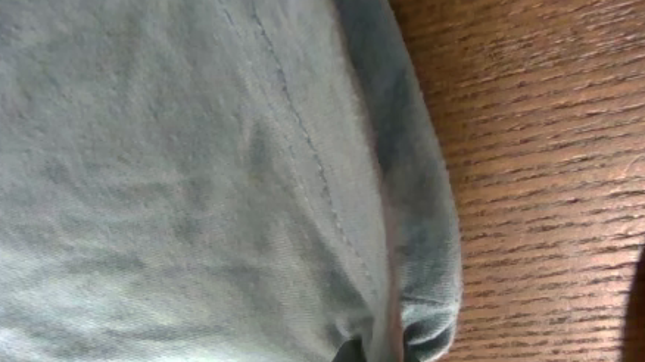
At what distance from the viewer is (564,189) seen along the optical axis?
0.078 m

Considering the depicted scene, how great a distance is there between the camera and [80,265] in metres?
0.114

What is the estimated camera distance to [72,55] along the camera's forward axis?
0.094 meters

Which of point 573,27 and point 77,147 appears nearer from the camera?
point 573,27

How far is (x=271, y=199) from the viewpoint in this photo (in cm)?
9.6

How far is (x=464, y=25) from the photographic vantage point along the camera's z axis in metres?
0.074

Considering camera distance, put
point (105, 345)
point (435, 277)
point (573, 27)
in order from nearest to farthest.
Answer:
point (573, 27), point (435, 277), point (105, 345)

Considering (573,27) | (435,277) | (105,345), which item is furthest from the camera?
(105,345)

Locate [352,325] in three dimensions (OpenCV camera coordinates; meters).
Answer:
(0.006, 0.030, 0.099)

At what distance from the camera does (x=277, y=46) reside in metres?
0.084

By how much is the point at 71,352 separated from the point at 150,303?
3.0 cm

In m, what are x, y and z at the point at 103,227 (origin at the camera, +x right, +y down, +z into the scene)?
(-0.047, 0.010, 0.108)

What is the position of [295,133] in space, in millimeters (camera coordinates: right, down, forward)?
(-5, -9, 89)

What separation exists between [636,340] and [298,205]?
7.0cm

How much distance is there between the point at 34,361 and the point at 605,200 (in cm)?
14.0

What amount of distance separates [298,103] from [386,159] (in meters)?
0.019

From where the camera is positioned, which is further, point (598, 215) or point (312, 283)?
point (312, 283)

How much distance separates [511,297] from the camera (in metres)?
0.088

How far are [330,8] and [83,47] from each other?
0.048 m

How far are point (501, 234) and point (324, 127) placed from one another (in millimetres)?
37

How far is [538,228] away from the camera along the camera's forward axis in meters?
0.082

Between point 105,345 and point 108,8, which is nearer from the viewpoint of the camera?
point 108,8

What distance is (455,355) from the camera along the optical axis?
96mm
